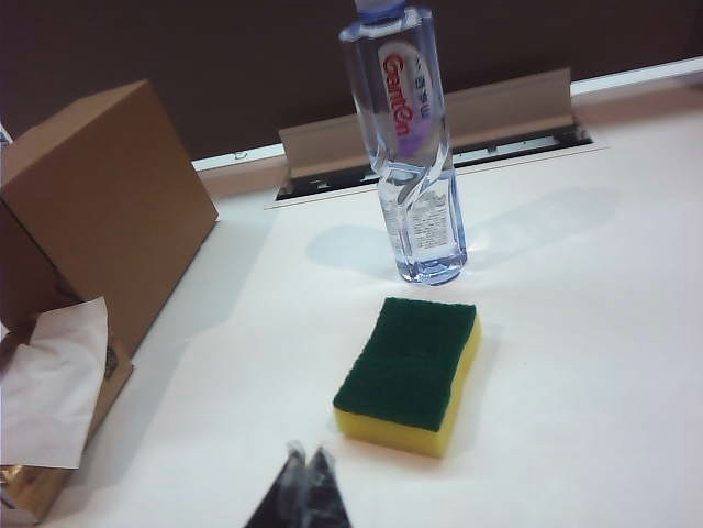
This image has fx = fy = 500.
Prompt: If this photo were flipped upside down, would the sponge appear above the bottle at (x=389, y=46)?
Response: Yes

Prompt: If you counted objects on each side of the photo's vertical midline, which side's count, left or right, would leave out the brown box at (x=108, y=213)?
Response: Right

